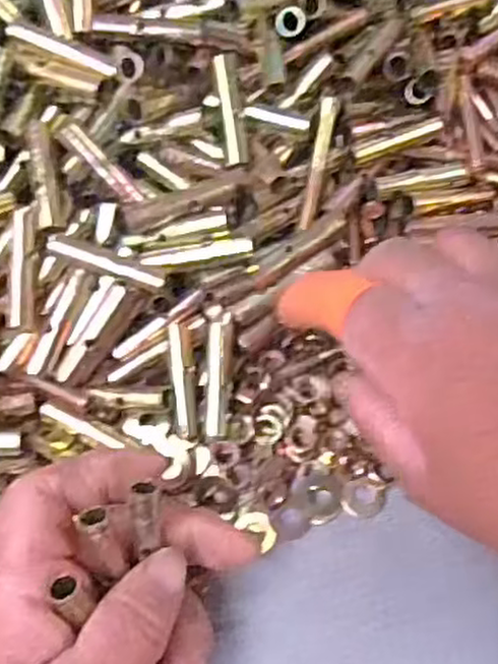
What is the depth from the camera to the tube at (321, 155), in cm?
29.6
